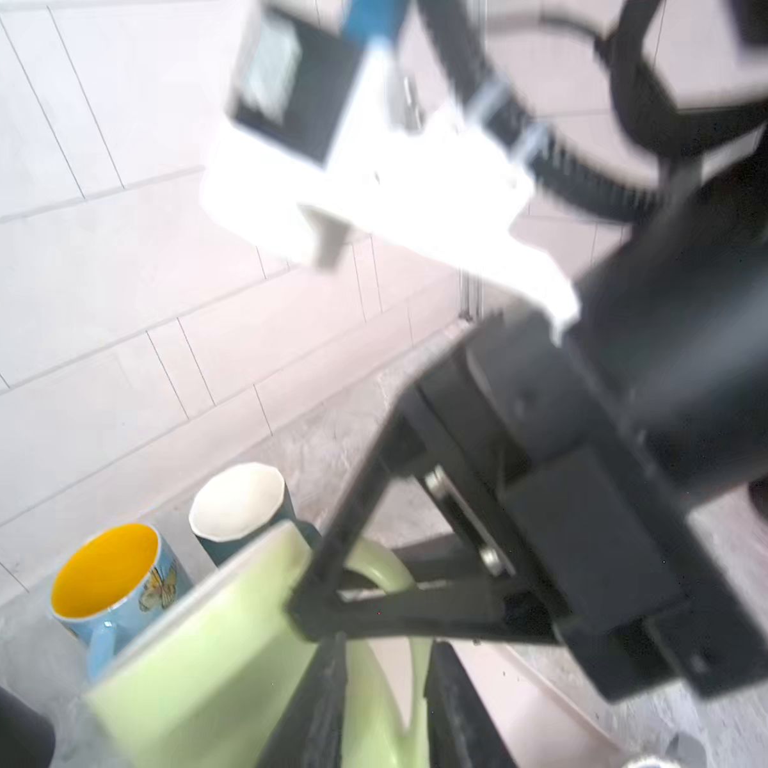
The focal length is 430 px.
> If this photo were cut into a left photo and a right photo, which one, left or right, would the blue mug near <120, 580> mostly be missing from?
right
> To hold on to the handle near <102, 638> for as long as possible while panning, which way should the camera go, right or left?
left
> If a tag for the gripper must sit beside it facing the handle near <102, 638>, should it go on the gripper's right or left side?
left
